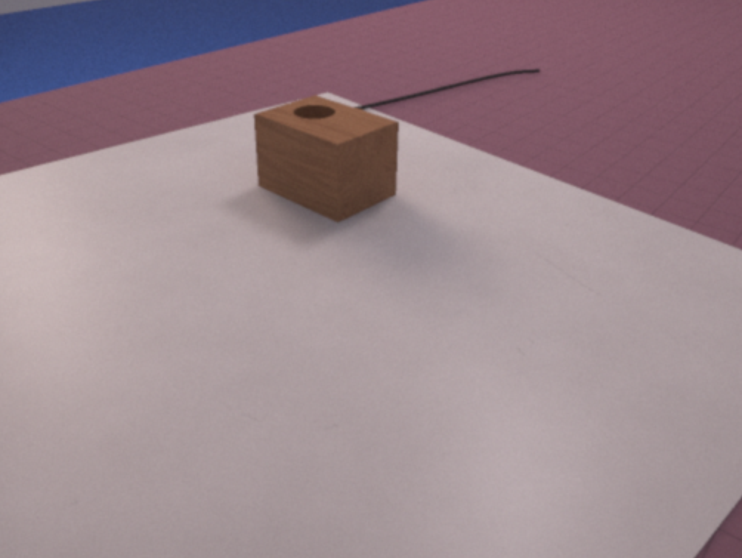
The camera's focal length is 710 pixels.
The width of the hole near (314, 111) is 0.023 m.
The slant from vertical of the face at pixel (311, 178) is 0 deg.
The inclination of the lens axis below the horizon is 33 deg.
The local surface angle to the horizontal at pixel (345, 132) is 1 deg.
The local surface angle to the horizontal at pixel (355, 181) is 90 deg.
